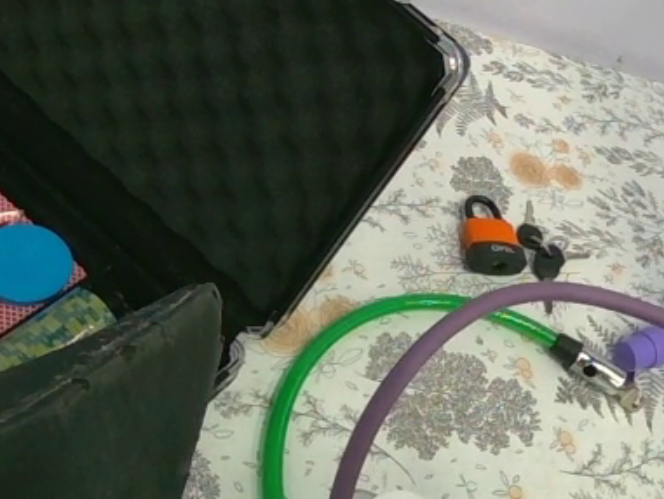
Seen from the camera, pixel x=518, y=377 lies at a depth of 53.4 cm.
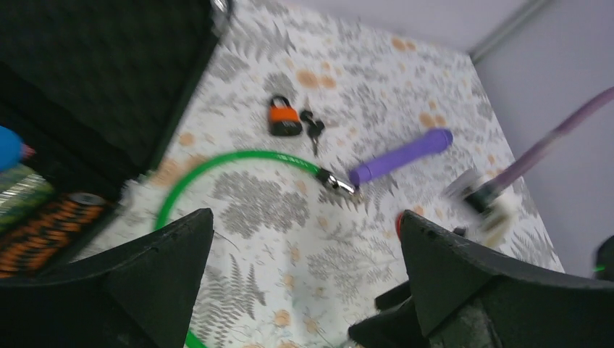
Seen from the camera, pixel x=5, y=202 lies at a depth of 26.3 cm.
